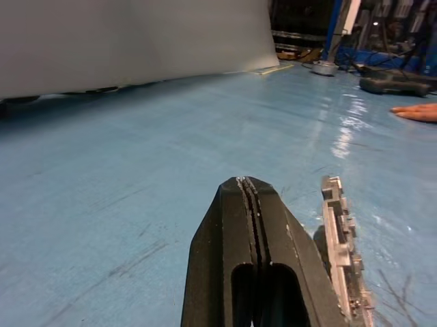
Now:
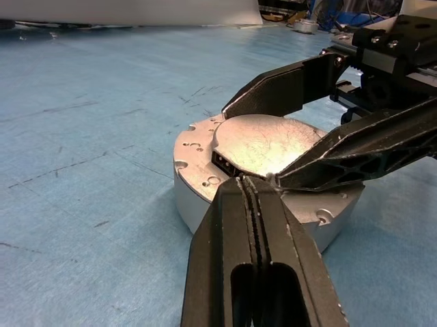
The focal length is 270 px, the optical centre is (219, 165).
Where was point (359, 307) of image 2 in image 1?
out of view
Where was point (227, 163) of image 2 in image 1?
out of view
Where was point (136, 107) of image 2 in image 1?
hidden
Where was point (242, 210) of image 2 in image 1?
on the gripper
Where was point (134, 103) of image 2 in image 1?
hidden
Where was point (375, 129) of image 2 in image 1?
out of view
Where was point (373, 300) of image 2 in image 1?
out of view
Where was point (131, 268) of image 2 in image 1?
out of view
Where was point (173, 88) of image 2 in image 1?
hidden
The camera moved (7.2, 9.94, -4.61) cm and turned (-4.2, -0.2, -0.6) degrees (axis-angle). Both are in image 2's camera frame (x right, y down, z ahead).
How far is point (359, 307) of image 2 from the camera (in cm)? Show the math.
Same point in image 1: out of view, so can't triangulate
Depth by eye ≈ 10.8 cm
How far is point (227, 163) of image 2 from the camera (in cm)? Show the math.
Same point in image 1: out of view, so can't triangulate
Depth by eye ≈ 11.8 cm
